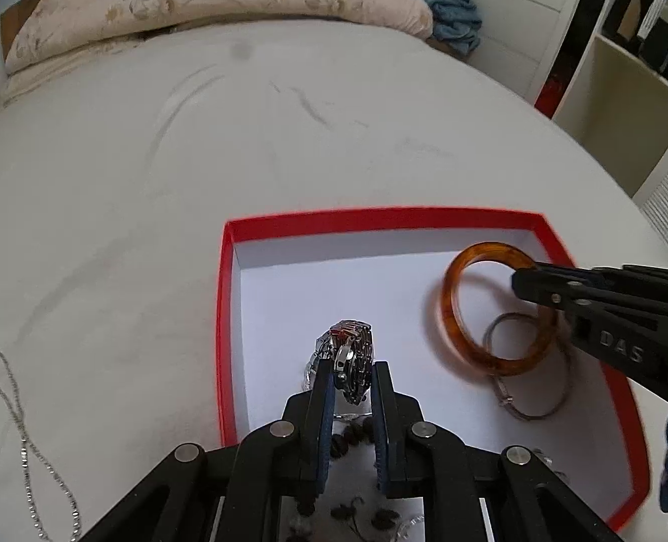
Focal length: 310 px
### Which is more close to camera, the point at (356,23) or the point at (110,401)?
the point at (110,401)

### Say the depth of the point at (125,234).
~7.3 inches

### How much distance separates the camera from the point at (173,51)?
~20.2 inches

### Can you see whether the point at (207,306) or the point at (273,161) is farther from the camera?
the point at (273,161)

### What's the z-distance of the point at (177,255) from the camera?
~7.1 inches

